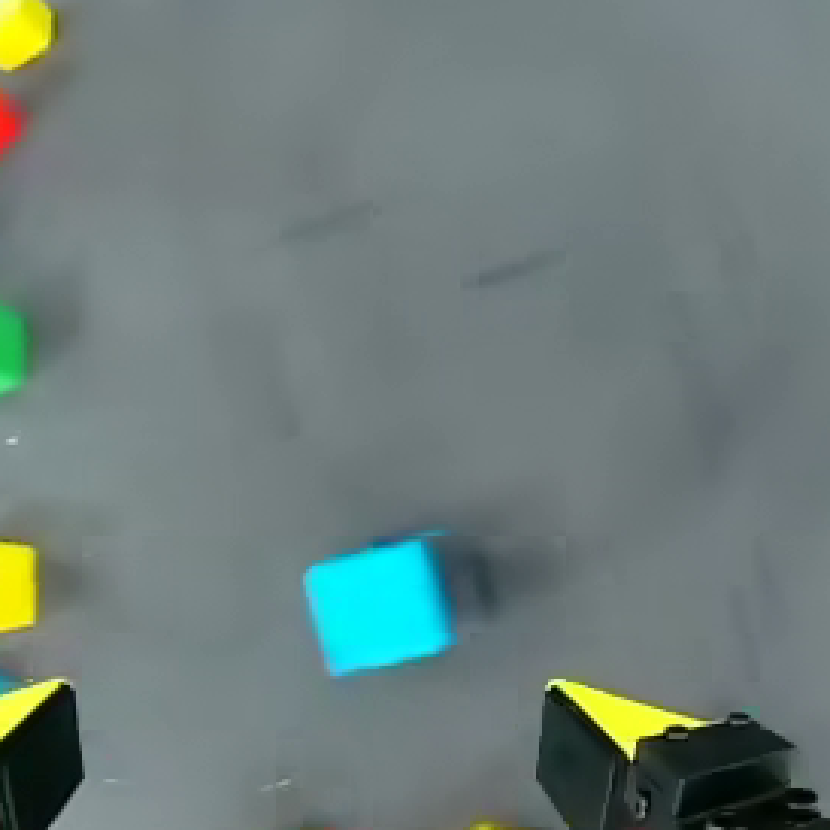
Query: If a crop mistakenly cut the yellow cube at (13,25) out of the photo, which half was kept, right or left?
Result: right
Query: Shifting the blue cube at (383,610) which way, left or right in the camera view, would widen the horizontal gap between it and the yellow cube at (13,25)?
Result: right
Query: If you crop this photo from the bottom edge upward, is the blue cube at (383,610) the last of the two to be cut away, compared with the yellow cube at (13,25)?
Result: no
